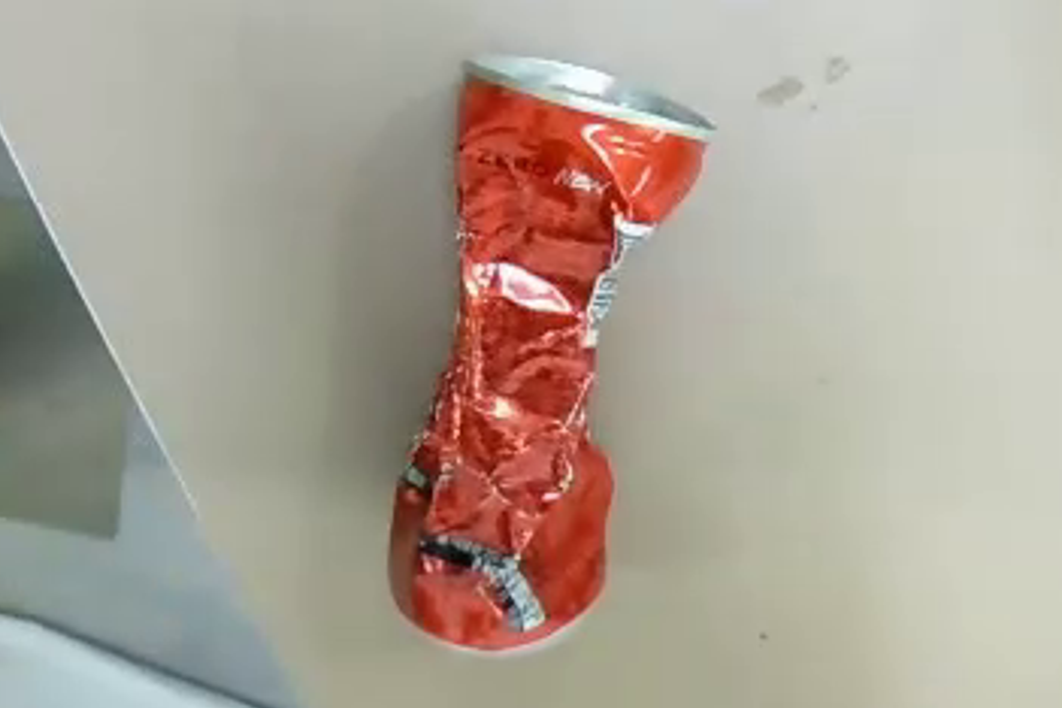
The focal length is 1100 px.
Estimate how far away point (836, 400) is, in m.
0.26
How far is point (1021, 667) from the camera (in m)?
0.29
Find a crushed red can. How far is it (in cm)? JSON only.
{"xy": [573, 164], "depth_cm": 18.9}
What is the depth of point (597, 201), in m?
0.19
